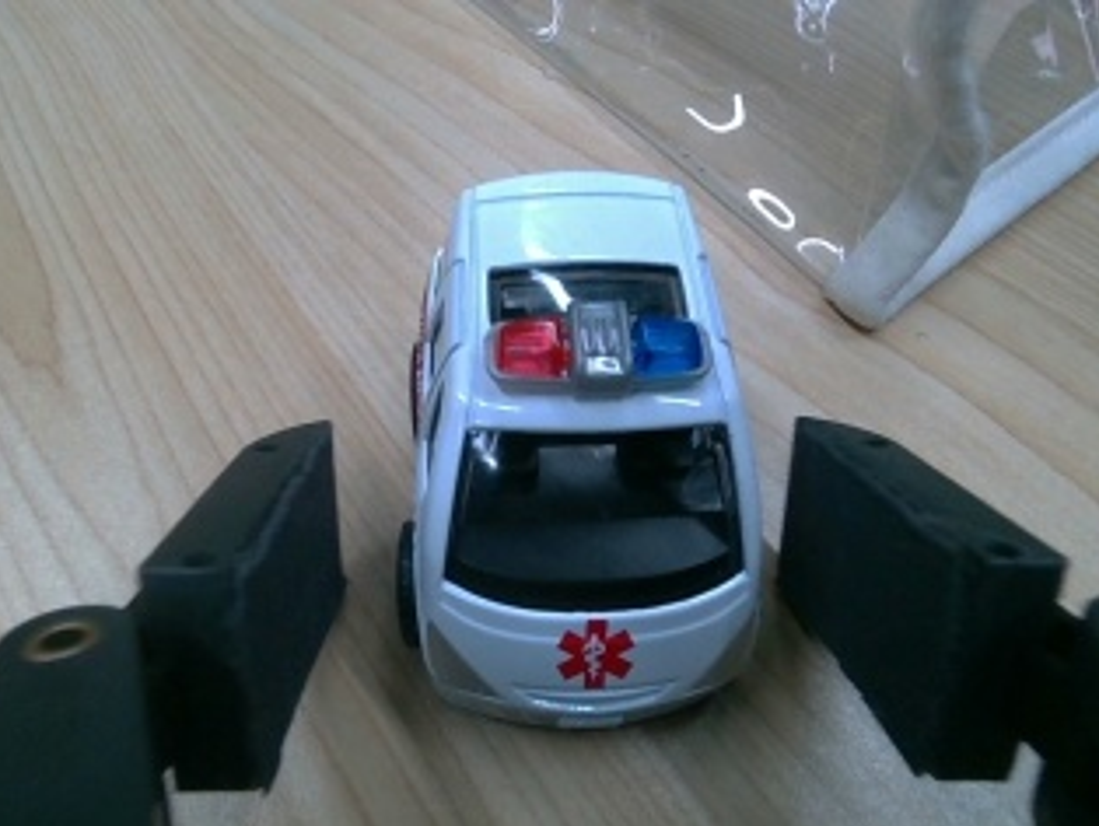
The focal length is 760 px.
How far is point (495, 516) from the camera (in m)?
0.089
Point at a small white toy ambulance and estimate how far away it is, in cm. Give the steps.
Pixel: (579, 544)
Opposite edges: (579, 173), (579, 726)
Span in the image = 726 - 173 = 553 px
True span: about 6.6 cm
Distance from the camera = focal length * true span / span in the image = 760 * 6.6 / 553 = 9.1 cm
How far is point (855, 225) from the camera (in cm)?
14.1
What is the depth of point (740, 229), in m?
0.141
